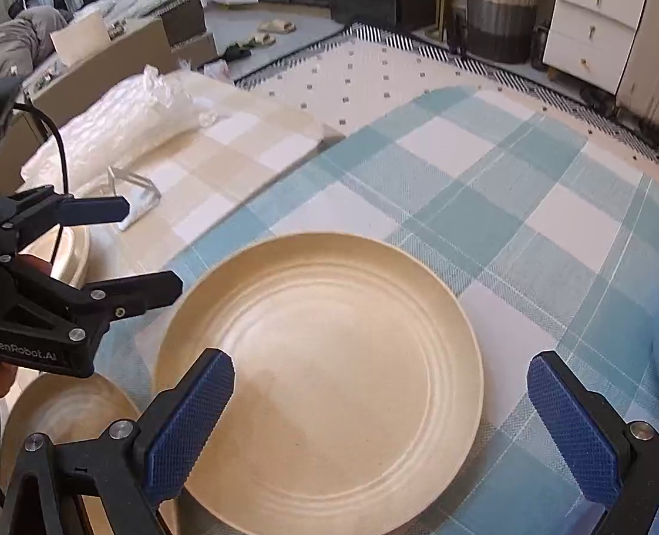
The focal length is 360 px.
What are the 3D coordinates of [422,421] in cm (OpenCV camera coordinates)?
(6.5, 11.4, 24.2)

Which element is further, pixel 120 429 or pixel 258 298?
pixel 258 298

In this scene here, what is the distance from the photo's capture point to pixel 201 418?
96 millimetres

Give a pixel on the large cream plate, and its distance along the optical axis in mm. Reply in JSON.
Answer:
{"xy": [319, 385], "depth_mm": 268}

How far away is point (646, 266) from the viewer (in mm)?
264

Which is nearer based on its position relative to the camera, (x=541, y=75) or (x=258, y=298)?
(x=258, y=298)

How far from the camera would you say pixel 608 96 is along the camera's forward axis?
131.2 centimetres

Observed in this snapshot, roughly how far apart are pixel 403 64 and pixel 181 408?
1982 mm

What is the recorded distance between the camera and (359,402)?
0.844 ft

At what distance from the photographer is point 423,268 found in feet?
0.902

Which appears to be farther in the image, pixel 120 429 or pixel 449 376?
pixel 449 376

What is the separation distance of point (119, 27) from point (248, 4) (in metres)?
2.645

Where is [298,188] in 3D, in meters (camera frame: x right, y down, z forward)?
(-0.035, -0.086, 0.388)

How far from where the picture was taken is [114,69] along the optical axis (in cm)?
94.0

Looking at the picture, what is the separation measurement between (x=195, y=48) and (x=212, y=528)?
1981 millimetres

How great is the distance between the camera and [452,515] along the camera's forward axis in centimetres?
20.2

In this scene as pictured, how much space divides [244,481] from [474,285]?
244mm

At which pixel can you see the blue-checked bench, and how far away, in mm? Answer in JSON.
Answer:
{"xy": [486, 176], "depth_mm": 352}

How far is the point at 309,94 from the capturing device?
1.588 metres
